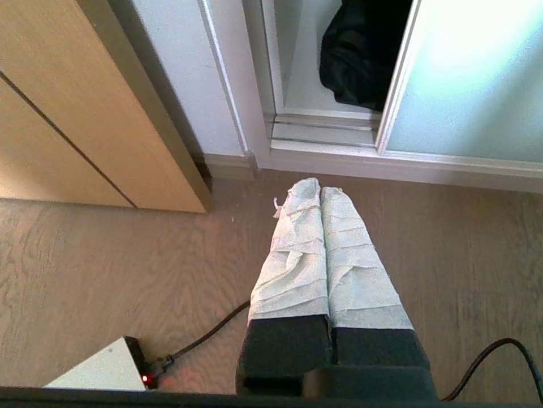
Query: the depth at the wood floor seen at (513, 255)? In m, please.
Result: Seen from the camera, the wood floor seen at (513, 255) lies at a depth of 0.704 metres.
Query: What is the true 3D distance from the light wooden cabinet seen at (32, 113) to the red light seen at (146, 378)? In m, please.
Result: The vector from the light wooden cabinet seen at (32, 113) to the red light seen at (146, 378) has a length of 0.456 metres.
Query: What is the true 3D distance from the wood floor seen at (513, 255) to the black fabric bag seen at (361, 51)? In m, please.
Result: Measured in 3D, the distance from the wood floor seen at (513, 255) to the black fabric bag seen at (361, 51) is 0.506 metres.
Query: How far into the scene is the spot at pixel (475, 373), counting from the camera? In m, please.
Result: Seen from the camera, the spot at pixel (475, 373) lies at a depth of 0.625 metres.
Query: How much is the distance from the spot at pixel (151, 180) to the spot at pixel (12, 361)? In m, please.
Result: The estimated distance from the spot at pixel (12, 361) to the spot at pixel (151, 180) is 0.452 metres.
